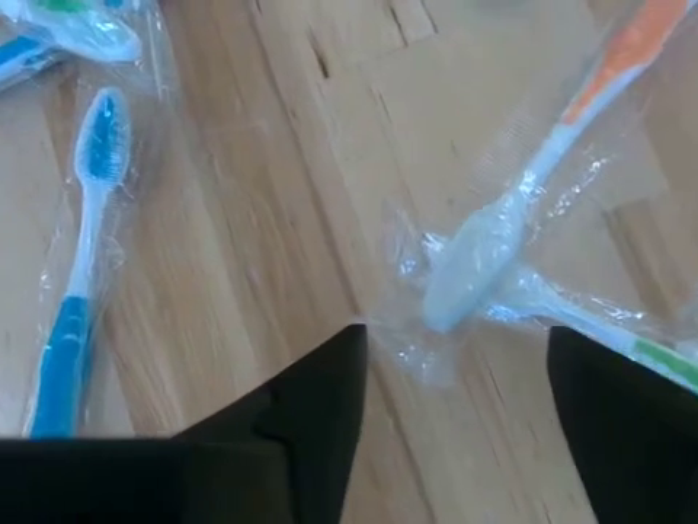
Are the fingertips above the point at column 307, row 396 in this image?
Yes.
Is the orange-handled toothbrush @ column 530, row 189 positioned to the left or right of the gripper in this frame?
That's right.
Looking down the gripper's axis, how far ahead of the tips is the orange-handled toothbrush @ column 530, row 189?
Something like 3.9 centimetres.
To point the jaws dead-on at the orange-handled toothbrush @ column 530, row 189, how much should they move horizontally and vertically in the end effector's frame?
It's 2.3 centimetres right and 2.8 centimetres up in the gripper's frame.
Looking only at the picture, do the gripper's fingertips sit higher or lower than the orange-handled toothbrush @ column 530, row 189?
In the picture, the gripper's fingertips appear lower than the orange-handled toothbrush @ column 530, row 189.
